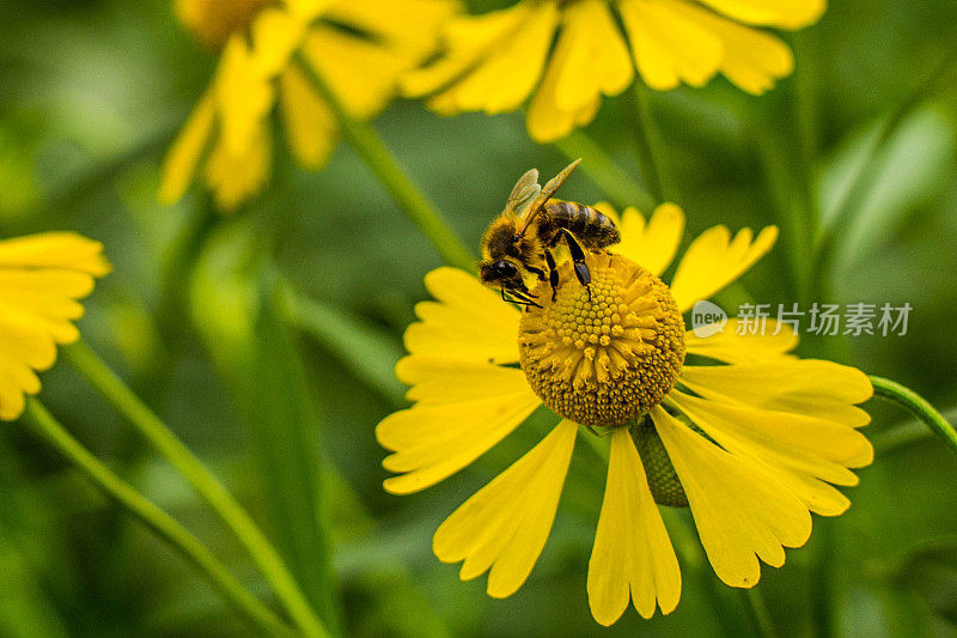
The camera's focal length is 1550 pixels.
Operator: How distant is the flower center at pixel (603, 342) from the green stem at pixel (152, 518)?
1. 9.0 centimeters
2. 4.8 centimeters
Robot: 2.
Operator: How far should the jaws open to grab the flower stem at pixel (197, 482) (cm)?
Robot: 0.2 centimeters
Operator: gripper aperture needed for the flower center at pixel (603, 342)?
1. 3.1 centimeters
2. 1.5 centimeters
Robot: 2.
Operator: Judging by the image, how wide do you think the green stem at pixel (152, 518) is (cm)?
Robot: 0.2 centimeters
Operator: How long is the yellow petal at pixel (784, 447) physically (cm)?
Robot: 1.8 centimeters
